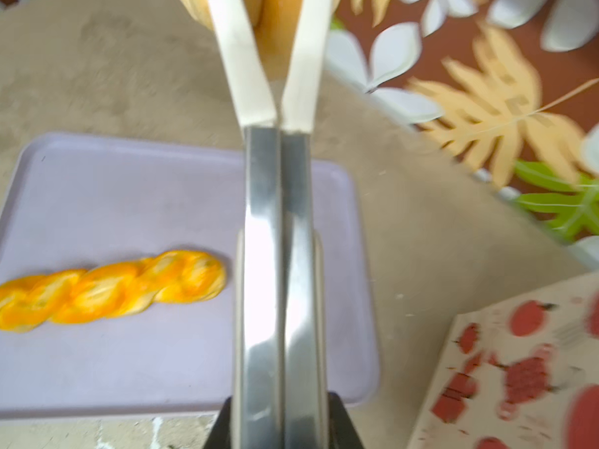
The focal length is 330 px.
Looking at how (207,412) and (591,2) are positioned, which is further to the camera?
(591,2)

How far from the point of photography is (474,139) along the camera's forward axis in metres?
0.522

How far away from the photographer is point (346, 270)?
39.4 cm

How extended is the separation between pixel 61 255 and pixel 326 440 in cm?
35.1

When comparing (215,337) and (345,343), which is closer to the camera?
(215,337)

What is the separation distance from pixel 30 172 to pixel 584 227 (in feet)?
2.408

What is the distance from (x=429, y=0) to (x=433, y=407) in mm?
450

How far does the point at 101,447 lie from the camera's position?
0.269 metres

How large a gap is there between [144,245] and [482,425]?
339mm

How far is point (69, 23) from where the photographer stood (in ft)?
1.429

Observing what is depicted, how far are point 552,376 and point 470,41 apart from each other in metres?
0.377

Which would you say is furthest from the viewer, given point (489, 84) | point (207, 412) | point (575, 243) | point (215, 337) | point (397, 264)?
point (575, 243)

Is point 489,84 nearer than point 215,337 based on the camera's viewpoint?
No

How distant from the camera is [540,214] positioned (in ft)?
1.778

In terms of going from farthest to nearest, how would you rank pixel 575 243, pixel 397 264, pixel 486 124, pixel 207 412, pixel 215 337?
pixel 575 243 → pixel 486 124 → pixel 397 264 → pixel 215 337 → pixel 207 412

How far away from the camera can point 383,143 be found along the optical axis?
1.641 ft

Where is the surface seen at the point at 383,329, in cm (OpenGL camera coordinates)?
(9.3, -10.9, -38.0)

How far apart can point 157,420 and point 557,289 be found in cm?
35.9

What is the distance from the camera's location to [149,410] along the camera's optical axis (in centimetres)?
28.7

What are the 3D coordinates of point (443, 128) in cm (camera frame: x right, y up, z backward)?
(22.5, 14.1, -53.9)

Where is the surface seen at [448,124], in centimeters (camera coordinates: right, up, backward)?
(22.9, 14.4, -52.9)

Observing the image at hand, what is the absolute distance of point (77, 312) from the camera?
28.3 centimetres

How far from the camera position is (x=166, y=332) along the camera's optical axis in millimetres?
315
